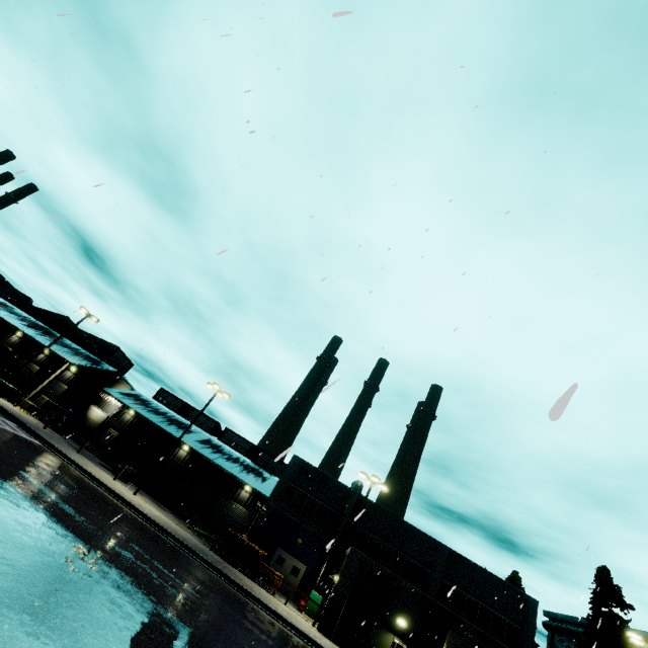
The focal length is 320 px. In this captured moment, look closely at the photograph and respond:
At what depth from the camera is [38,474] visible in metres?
14.1

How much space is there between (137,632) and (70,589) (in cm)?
174

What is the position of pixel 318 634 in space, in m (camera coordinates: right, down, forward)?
(-0.33, 18.65, 19.47)

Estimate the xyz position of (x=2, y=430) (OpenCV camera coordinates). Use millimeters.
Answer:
(-17363, 5770, 17500)

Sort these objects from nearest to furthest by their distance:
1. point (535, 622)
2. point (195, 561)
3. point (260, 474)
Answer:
point (195, 561)
point (535, 622)
point (260, 474)

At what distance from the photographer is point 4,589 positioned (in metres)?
5.67

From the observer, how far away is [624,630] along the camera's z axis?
23.2m

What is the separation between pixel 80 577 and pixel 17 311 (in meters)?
49.8

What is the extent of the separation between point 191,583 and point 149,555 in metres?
2.13

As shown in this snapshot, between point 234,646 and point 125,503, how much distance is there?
13.8 m

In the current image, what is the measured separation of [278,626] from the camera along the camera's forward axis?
1639 cm

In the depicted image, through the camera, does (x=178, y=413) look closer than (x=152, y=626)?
No

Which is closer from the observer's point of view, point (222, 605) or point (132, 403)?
point (222, 605)

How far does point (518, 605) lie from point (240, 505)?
2860cm

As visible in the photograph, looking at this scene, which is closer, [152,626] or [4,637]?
[4,637]

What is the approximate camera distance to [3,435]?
1655 cm

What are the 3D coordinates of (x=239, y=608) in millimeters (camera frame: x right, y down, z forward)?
(-3851, 12936, 14758)

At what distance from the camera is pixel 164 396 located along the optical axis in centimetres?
4788

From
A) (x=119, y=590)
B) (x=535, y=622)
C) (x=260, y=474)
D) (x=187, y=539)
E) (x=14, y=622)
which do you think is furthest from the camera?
(x=260, y=474)

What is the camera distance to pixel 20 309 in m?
44.3

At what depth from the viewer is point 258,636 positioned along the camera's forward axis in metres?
12.6

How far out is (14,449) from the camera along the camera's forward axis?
15.5 meters

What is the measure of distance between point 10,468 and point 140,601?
809cm
